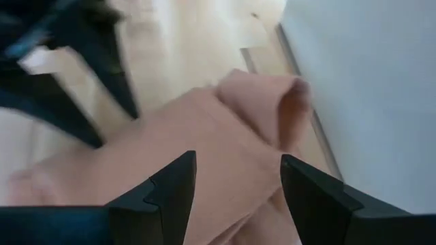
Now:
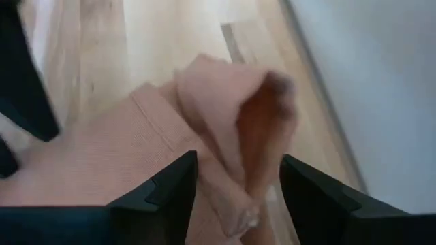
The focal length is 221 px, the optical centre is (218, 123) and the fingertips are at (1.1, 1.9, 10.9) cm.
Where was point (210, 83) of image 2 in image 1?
[252, 86]
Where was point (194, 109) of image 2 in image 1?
[236, 105]
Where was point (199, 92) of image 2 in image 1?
[241, 93]
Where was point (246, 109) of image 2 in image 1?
[281, 103]
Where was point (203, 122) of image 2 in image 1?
[246, 112]
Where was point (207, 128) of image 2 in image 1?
[250, 116]
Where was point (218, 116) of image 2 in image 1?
[260, 108]
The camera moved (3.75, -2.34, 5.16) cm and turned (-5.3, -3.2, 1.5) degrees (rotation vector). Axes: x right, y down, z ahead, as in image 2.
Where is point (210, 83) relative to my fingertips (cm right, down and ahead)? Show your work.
In image 1: (252, 86)
Lens distortion: small
Corrected for the turn = (252, 86) rotated by (5.3, 3.2, -1.5) degrees = (264, 63)
Parallax in x = 264 - 210 = 54 px
Pixels from centre = 264 - 218 = 46 px
Depth = (focal length * move right - pixels from centre * move ahead) / parallax = (221 * 3.75 - 46 * 5.16) / 54 = (828.75 - 237.36) / 54 = 591.39 / 54 = 11.0 cm
Right of the camera = (x - centre x) * depth / focal length = (210 - 218) * 11.0 / 221 = -0.4 cm
Down from the camera = (y - centre y) * depth / focal length = (83 - 123) * 11.0 / 221 = -2.0 cm
Offset = (right, down, depth) - fingertips = (-0.4, -2.0, 11.0) - (1.1, 1.9, 10.9) = (-1.5, -3.9, 0.1) cm
Would the fingertips close on that exact spot? no
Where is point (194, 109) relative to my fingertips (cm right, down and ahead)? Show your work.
In image 1: (236, 105)
Lens distortion: small
Corrected for the turn = (236, 105) rotated by (5.3, 3.2, -1.5) degrees = (248, 83)
Parallax in x = 248 - 194 = 54 px
Pixels from centre = 248 - 218 = 30 px
Depth = (focal length * move right - pixels from centre * move ahead) / parallax = (221 * 3.75 - 30 * 5.16) / 54 = (828.75 - 154.8) / 54 = 673.95 / 54 = 12.5 cm
Right of the camera = (x - centre x) * depth / focal length = (194 - 218) * 12.5 / 221 = -1.4 cm
Down from the camera = (y - centre y) * depth / focal length = (109 - 123) * 12.5 / 221 = -0.8 cm
Offset = (right, down, depth) - fingertips = (-1.4, -0.8, 12.5) - (1.1, 1.9, 10.9) = (-2.5, -2.7, 1.6) cm
Would the fingertips close on that exact spot? no
